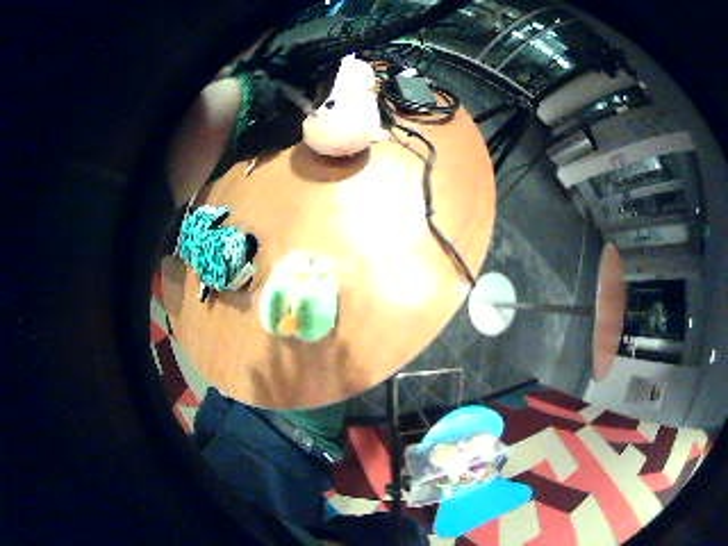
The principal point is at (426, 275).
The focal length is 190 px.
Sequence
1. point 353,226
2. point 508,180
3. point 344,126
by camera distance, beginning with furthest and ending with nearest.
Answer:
point 508,180 → point 353,226 → point 344,126

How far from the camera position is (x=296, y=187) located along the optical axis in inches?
7.51

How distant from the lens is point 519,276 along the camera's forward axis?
1.77m

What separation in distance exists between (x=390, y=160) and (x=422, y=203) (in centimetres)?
8.4

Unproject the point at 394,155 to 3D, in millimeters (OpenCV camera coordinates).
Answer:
(-48, -179, 240)

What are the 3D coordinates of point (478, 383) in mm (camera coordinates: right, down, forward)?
(483, 1004, 1507)

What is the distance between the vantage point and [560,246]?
208.1 cm

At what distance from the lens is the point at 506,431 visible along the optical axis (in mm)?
940

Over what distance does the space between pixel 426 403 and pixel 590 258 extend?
3296mm

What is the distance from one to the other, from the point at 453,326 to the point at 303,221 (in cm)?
149.7

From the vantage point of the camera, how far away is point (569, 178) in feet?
7.14

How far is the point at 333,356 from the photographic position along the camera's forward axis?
0.20 metres

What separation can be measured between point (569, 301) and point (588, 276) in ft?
2.70

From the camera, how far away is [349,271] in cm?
21.3

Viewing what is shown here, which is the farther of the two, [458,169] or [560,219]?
[560,219]

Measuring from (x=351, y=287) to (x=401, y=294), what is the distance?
63mm

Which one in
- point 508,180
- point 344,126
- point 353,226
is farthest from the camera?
point 508,180

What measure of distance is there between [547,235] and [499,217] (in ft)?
2.61

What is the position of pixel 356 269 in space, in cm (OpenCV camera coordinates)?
(-8.6, -0.7, 21.5)

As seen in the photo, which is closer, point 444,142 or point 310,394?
point 310,394

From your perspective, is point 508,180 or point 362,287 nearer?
point 362,287

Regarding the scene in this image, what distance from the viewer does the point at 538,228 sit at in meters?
1.97

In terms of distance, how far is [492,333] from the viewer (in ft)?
5.10
